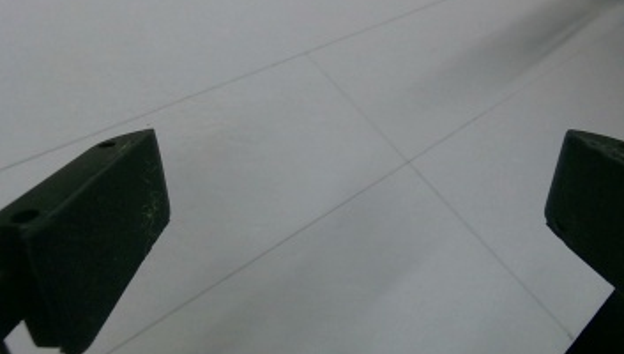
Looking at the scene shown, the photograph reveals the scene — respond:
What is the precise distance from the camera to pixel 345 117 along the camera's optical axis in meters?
0.210

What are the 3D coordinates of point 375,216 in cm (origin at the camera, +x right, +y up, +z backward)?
(3.0, -1.9, -18.1)

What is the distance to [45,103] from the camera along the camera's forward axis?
191mm

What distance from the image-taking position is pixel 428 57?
246 mm

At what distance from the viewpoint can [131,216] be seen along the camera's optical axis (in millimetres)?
77

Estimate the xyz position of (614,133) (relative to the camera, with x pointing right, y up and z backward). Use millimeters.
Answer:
(192, 28, -232)

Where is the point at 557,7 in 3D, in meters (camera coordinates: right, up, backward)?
(0.200, 0.138, -0.299)

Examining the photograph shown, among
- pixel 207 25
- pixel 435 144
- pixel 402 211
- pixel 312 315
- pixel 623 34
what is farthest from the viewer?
pixel 623 34

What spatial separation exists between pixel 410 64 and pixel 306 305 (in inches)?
6.42

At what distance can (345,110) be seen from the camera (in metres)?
0.213

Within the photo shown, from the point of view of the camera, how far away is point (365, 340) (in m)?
0.151

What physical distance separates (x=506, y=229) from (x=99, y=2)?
261 mm

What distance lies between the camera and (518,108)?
232mm

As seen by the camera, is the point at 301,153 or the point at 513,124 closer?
the point at 301,153

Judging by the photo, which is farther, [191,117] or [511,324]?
[191,117]

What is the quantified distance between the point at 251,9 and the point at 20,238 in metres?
0.225

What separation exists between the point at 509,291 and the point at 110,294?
0.535 ft

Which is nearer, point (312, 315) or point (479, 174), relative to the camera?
point (312, 315)

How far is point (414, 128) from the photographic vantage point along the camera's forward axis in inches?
8.39

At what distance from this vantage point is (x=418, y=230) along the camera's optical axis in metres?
0.180

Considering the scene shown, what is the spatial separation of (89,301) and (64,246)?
11mm

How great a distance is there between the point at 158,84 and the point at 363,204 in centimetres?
12.4

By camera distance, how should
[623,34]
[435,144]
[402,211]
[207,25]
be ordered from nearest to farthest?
1. [402,211]
2. [435,144]
3. [207,25]
4. [623,34]
